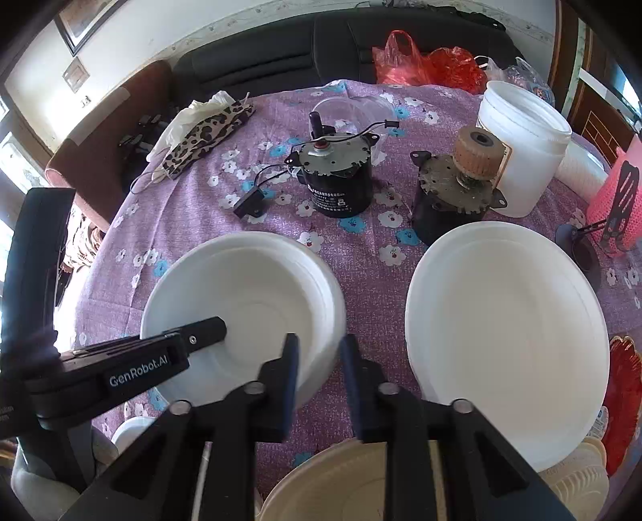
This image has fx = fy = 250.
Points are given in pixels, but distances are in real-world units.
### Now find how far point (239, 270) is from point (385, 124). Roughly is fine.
17 cm

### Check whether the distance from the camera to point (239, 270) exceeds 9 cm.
Yes

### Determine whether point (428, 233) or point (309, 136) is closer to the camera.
Point (428, 233)

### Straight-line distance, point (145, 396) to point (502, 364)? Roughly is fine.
31 cm

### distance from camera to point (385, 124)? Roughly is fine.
17 cm

